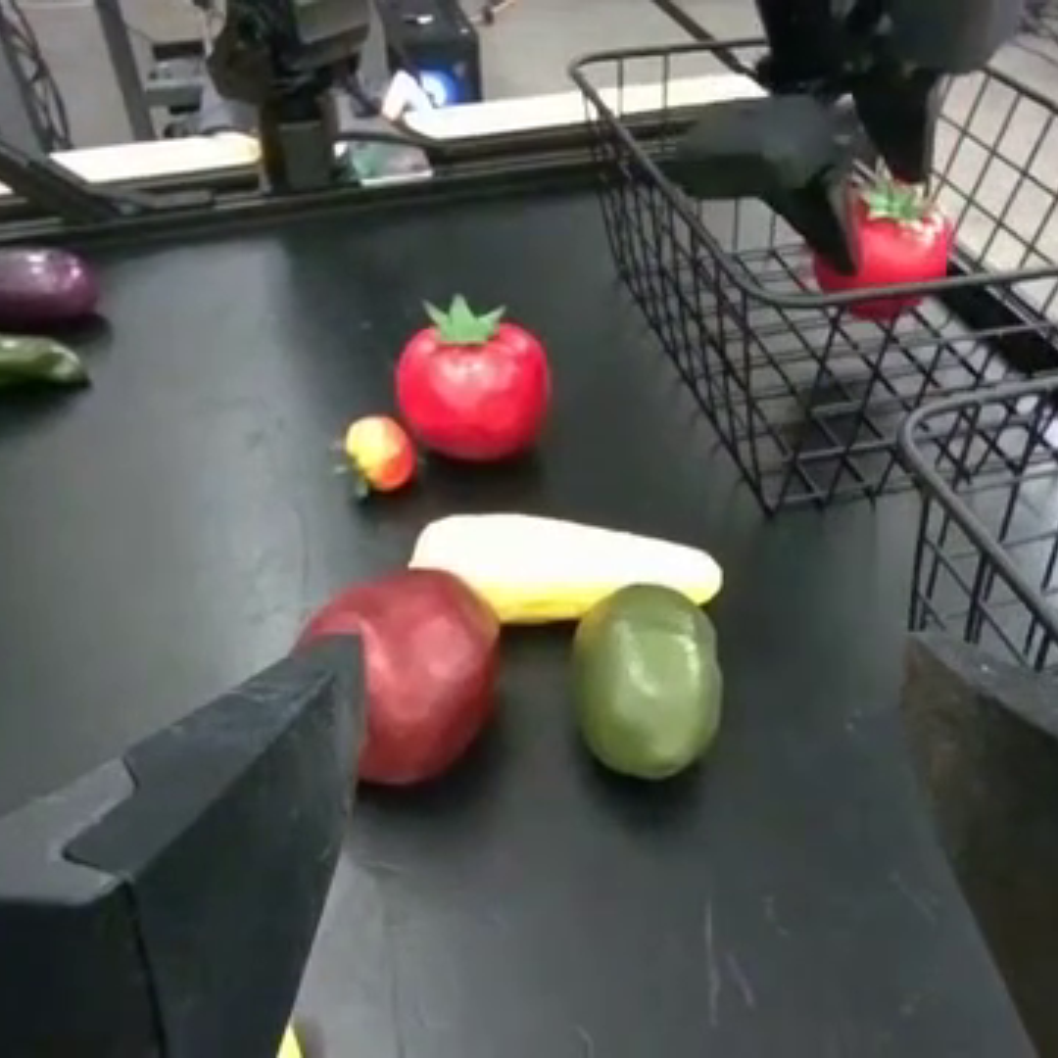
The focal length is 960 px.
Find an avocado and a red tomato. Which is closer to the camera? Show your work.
Avocado: at (645, 662), depth ≈ 31.6 cm
Red tomato: at (474, 368), depth ≈ 42.0 cm
Comparison: 31.6 < 42.0
Closer to the camera: avocado
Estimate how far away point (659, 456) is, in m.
0.468
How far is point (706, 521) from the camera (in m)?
0.434
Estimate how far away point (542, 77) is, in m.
3.099
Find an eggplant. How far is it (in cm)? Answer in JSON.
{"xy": [24, 292], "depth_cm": 53.4}
